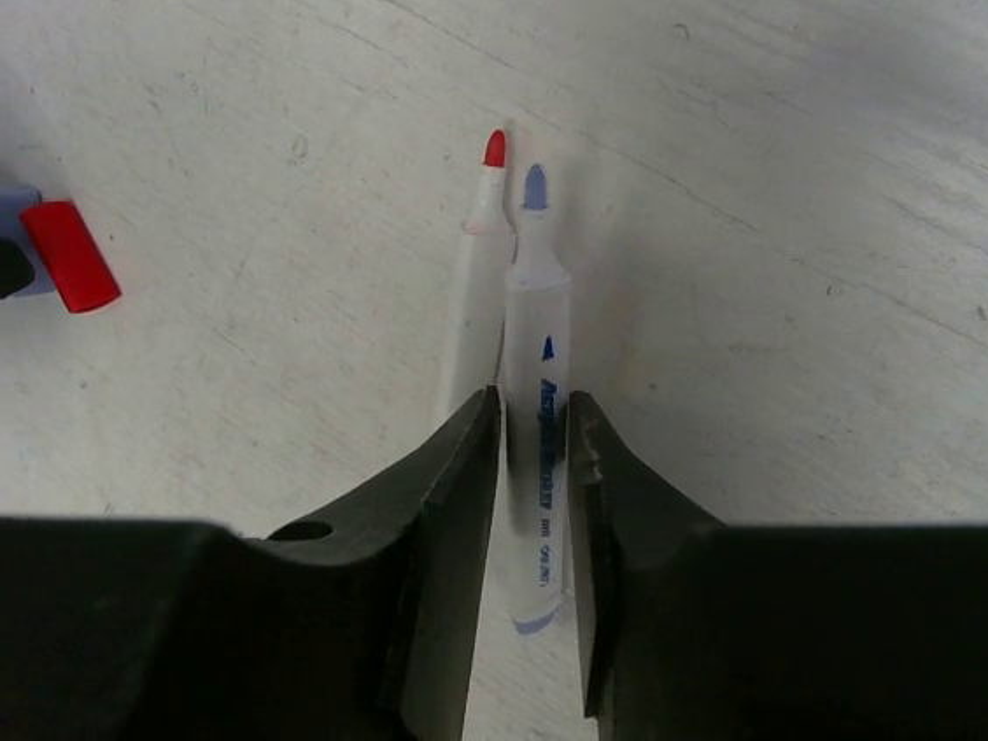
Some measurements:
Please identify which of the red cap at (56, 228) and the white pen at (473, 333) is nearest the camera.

the white pen

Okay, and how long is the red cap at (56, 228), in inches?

approximately 1.2 inches

